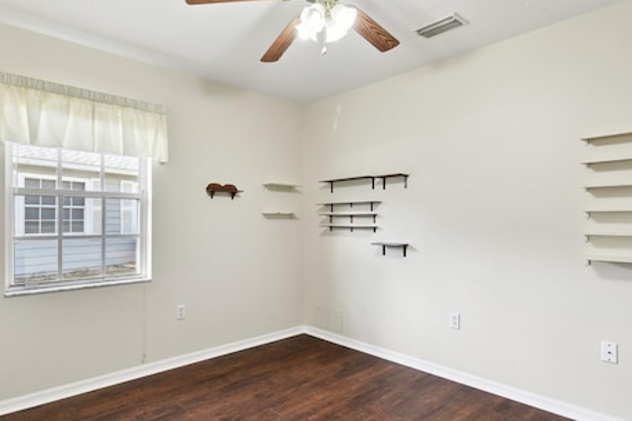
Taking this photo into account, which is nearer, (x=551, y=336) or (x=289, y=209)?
(x=551, y=336)

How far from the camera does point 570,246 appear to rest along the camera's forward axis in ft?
9.02

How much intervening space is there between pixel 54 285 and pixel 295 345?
2.24 m

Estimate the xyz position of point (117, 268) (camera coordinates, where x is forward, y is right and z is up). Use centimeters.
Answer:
(312, -160, -47)

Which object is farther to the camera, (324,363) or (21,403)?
(324,363)

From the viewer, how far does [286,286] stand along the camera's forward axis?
14.2 feet

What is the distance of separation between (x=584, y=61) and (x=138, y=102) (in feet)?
10.4

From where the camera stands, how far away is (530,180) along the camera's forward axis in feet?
9.59

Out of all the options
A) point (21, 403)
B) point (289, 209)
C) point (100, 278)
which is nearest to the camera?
point (21, 403)

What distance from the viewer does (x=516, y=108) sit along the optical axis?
9.85 ft

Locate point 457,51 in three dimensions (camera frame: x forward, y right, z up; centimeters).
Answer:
(325, 108, 123)

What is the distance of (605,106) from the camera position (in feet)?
8.71

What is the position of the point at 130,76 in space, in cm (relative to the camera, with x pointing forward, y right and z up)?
(316, -150, 108)

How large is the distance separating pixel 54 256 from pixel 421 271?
113 inches

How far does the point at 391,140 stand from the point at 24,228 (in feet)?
9.88

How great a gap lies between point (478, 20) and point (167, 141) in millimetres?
2478

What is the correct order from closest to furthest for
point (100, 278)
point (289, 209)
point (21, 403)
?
point (21, 403) → point (100, 278) → point (289, 209)

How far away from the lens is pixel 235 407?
2.67 m

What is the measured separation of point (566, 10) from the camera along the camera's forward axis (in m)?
2.66

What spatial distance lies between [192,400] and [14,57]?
264cm

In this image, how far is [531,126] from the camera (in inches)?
115

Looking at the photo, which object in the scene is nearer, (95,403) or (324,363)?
(95,403)

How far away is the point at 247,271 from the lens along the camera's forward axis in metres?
3.98
